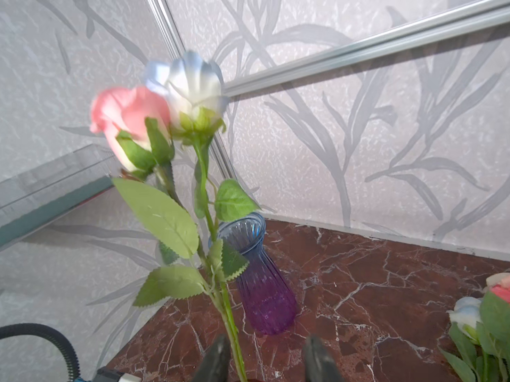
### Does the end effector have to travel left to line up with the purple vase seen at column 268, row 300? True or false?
False

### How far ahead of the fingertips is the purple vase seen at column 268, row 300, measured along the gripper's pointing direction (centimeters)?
24.8cm ahead.

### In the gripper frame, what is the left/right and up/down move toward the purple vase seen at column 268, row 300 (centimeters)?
Move 1.4cm to the right and 23.9cm down.

